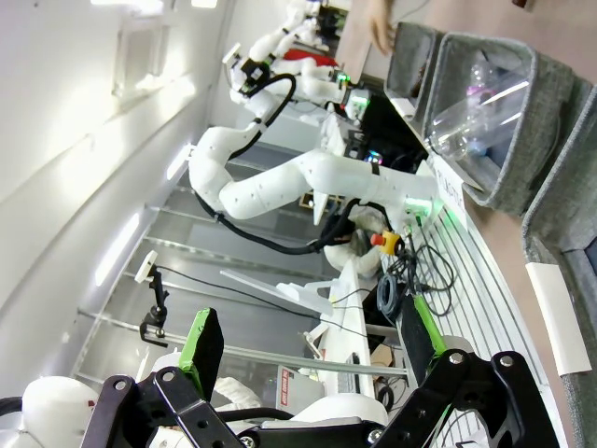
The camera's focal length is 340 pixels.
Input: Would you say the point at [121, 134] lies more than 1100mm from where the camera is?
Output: Yes
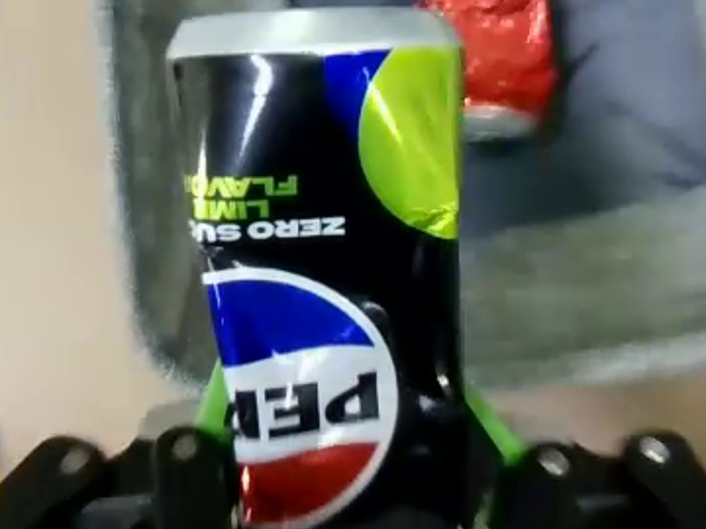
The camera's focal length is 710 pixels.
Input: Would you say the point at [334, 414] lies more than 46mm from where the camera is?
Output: Yes
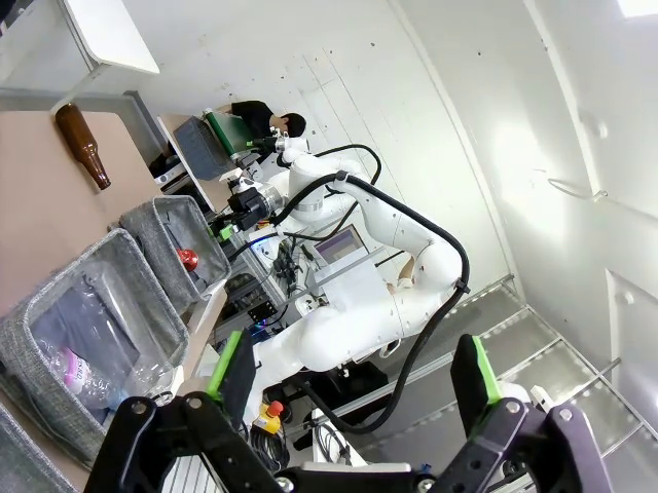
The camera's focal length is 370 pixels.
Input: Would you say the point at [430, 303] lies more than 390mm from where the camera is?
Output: Yes
